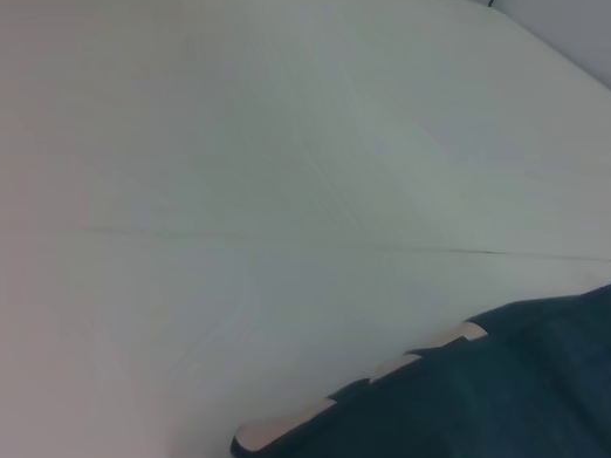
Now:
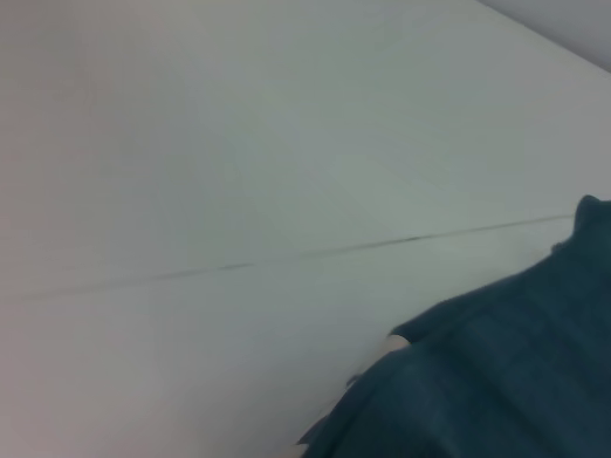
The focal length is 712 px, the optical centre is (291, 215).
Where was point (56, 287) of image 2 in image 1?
[161, 227]
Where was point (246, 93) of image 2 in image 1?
[335, 92]
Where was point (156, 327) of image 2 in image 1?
[248, 280]
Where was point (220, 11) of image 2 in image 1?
[315, 14]
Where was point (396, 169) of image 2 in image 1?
[471, 186]
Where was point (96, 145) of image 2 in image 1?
[199, 112]
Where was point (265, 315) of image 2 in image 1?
[345, 290]
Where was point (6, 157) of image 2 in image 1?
[120, 106]
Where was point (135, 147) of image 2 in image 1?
[234, 120]
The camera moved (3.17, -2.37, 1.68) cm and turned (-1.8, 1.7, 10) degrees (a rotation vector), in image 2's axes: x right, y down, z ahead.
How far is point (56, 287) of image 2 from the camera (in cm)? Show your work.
Match in image 1: (161, 227)
Lens distortion: small
Without the rotation = (161, 227) rotated by (1.8, -1.7, -10) degrees = (141, 229)
Disparity in x = 141 - 56 = 85 px
Pixels from centre = 141 - 291 = -150 px
Depth = (focal length * move right - pixels from centre * move ahead) / disparity = (712 * 3.17 - (-150) * 1.68) / 85 = (2257.04 - (-252)) / 85 = 2509.04 / 85 = 29.5 cm
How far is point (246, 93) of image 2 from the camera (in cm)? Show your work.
Match in image 1: (335, 92)
Lens distortion: small
Without the rotation = (335, 92) rotated by (1.8, -1.7, -10) degrees = (290, 65)
Disparity in x = 290 - 246 = 44 px
Pixels from centre = 290 - 291 = -1 px
Depth = (focal length * move right - pixels from centre * move ahead) / disparity = (712 * 3.17 - (-1) * 1.68) / 44 = (2257.04 - (-1.68)) / 44 = 2258.72 / 44 = 51.3 cm
